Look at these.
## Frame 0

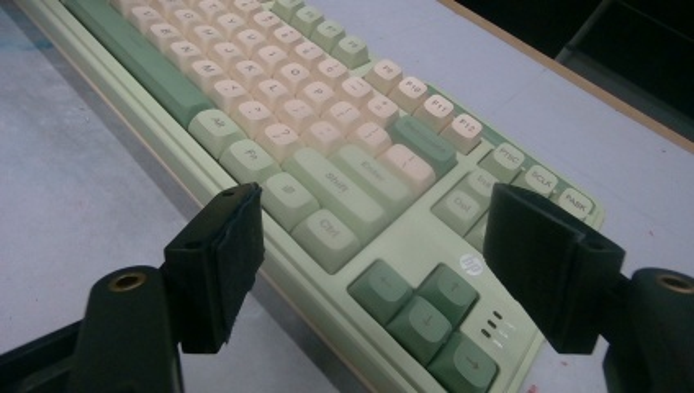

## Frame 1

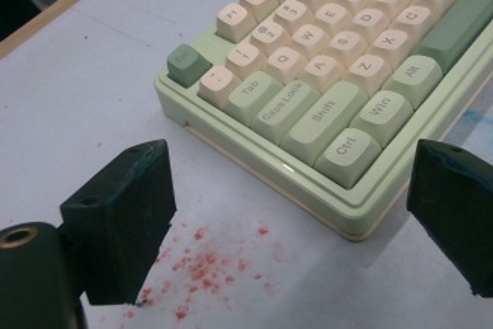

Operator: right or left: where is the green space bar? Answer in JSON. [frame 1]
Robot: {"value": "right"}
